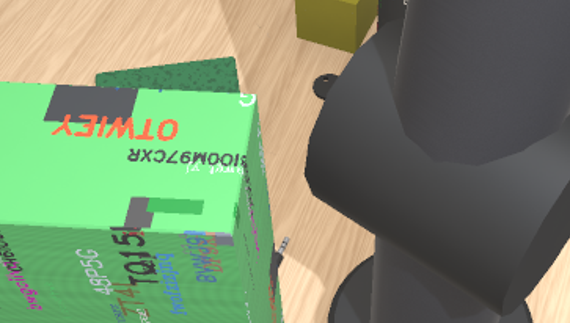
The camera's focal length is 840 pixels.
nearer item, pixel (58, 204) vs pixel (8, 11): pixel (58, 204)
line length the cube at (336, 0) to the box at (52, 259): 370 mm
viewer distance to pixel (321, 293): 510 mm
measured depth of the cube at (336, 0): 604 mm
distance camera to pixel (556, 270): 510 mm
